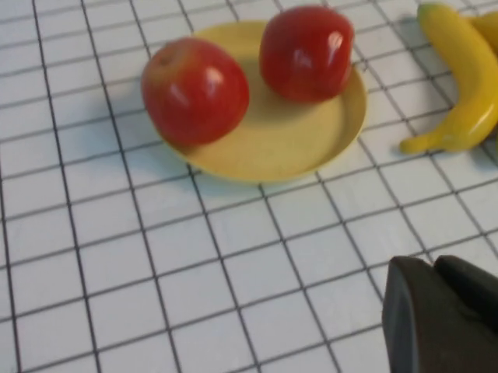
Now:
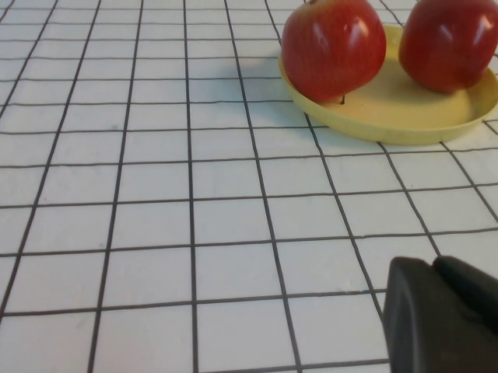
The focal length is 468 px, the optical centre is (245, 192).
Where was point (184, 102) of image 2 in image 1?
[58, 165]
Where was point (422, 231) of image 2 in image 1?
[298, 285]
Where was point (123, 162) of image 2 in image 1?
[10, 264]
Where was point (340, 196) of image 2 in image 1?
[225, 261]
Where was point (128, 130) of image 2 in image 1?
[6, 218]
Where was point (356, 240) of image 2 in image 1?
[242, 310]
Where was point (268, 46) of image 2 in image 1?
[135, 60]
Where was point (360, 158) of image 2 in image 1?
[240, 206]
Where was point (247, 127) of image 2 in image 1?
[128, 187]
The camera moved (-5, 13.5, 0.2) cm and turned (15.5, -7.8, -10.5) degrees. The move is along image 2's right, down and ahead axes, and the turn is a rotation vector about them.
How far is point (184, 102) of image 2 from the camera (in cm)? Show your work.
In image 1: (58, 165)
Lens distortion: small
Corrected for the turn = (58, 165) rotated by (-15.5, 7.8, 10.5) degrees = (123, 264)
Parallax in y = 264 - 102 = 162 px
Pixels from centre = 264 - 192 = 72 px
Depth = (focal length * move down - pixels from centre * move ahead) / parallax = (468 * 13.5 - 72 * 0.2) / 162 = (6318 - 14.4) / 162 = 6303.6 / 162 = 38.9 cm
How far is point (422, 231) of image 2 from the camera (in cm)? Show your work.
In image 1: (298, 285)
Lens distortion: small
Corrected for the turn = (298, 285) rotated by (-15.5, 7.8, 10.5) degrees = (340, 447)
Parallax in y = 447 - 231 = 216 px
Pixels from centre = 447 - 192 = 255 px
Depth = (focal length * move down - pixels from centre * move ahead) / parallax = (468 * 13.5 - 255 * 0.2) / 216 = (6318 - 51) / 216 = 6267 / 216 = 29.0 cm
